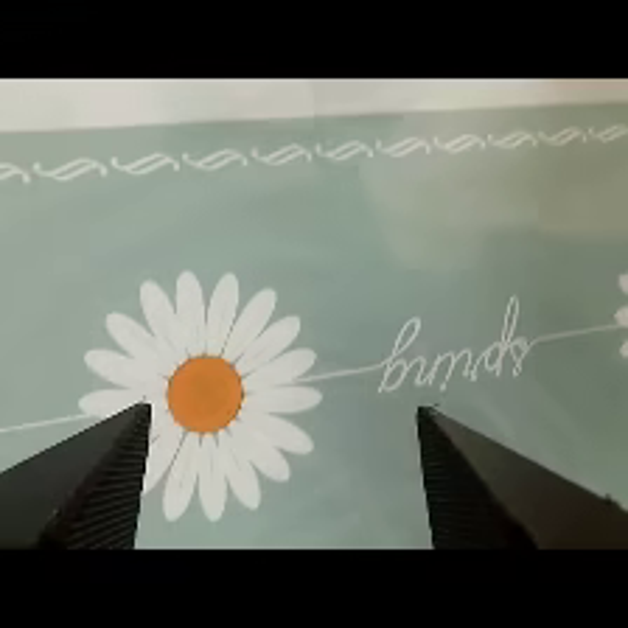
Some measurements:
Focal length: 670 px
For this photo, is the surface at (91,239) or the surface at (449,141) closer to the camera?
the surface at (91,239)
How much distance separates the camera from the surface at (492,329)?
377mm
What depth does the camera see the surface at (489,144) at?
377mm
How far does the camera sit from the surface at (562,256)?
391mm
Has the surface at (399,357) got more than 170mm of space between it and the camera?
yes
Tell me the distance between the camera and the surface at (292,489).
339mm
